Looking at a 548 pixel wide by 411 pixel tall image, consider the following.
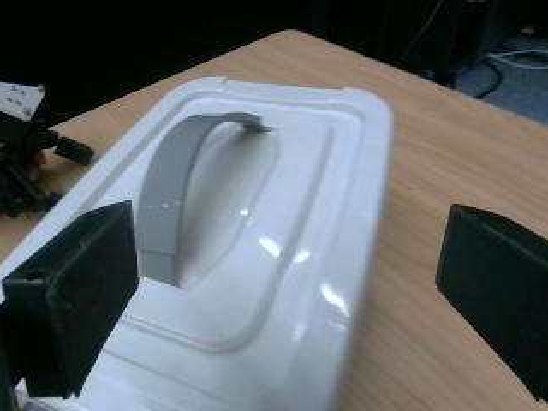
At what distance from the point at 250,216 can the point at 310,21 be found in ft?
4.298

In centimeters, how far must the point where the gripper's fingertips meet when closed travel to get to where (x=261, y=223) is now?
7.5

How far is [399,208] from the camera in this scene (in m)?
0.364

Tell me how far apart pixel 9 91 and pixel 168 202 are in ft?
0.874

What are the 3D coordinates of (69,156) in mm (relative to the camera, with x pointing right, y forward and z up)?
(-244, 427, 58)

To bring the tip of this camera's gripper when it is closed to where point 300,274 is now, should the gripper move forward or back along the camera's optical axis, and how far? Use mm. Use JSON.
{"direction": "forward", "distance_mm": 53}

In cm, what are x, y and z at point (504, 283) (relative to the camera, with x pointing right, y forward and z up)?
(4.7, 7.9, -1.6)

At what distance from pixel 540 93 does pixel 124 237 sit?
1872 millimetres

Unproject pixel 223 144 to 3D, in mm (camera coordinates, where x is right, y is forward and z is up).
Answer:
(-31, 228, 37)

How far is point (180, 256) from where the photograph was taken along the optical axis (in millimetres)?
168

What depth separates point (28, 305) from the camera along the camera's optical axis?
58mm

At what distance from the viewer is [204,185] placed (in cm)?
20.4

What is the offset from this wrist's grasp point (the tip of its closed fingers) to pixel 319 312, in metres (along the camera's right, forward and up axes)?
(0.017, 0.038, -0.036)

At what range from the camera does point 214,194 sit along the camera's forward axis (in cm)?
20.0

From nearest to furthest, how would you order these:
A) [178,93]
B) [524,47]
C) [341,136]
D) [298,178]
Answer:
[298,178]
[341,136]
[178,93]
[524,47]

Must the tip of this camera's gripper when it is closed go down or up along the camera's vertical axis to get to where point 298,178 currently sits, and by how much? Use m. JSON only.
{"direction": "up", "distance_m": 0.021}

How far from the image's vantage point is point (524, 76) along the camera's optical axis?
1.633 metres

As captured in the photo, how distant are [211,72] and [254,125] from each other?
0.398m

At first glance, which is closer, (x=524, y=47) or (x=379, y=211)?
(x=379, y=211)

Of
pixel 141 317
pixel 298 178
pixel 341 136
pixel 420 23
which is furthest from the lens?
pixel 420 23

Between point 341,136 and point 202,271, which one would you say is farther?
point 341,136

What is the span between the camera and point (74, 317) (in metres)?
0.065

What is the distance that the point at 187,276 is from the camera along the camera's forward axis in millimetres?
170

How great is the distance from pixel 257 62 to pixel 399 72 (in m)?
0.218

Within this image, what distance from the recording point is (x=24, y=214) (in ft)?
1.274

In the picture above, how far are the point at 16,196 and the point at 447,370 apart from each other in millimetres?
377

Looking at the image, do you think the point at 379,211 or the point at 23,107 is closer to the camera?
the point at 379,211
